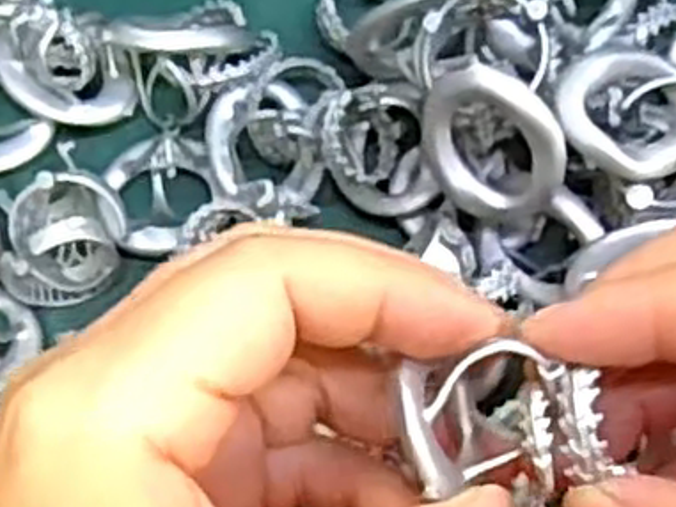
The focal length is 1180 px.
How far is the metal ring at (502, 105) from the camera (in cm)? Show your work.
Opposite edges: (492, 66), (492, 222)
Real span ≈ 3.3 cm
Span in the image = 222 − 66 = 156 px
Depth = focal length × real span ÷ span in the image = 1180 × 3.3 ÷ 156 = 25.0 cm
